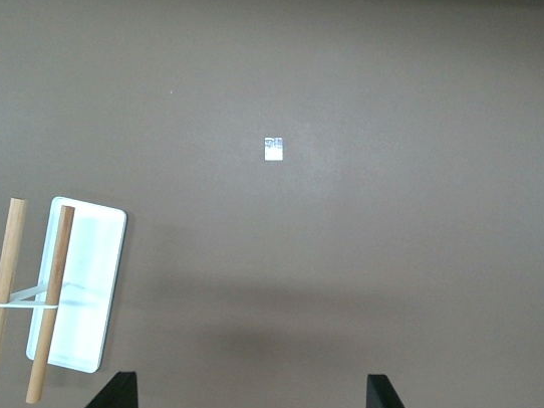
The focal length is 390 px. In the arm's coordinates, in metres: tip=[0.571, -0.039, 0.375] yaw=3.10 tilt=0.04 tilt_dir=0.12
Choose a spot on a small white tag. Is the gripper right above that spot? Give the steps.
Small white tag: pixel (273, 145)
Going straight down, the gripper lands at: (282, 253)
Error right in the image ≈ -0.010 m
Error up in the image ≈ 0.149 m
Image right, in the arm's axes = (cos(yaw), sin(yaw)) = (cos(3.10), sin(3.10)) = (-0.999, 0.042)
Image up, in the arm's axes = (-sin(yaw), cos(yaw)) = (-0.042, -0.999)
Move = error right × image right + error up × image up = -0.010 × (-0.999, 0.042) + 0.149 × (-0.042, -0.999) = (0.004, -0.149) m
Target = tip + move = (0.571, -0.039) + (0.004, -0.149) = (0.575, -0.188) m
Length of the move = √(0.004² + (-0.149)²) = 0.149 m
Lined up (within 0.02 m)? 0.149 ≥ 0.02, so no
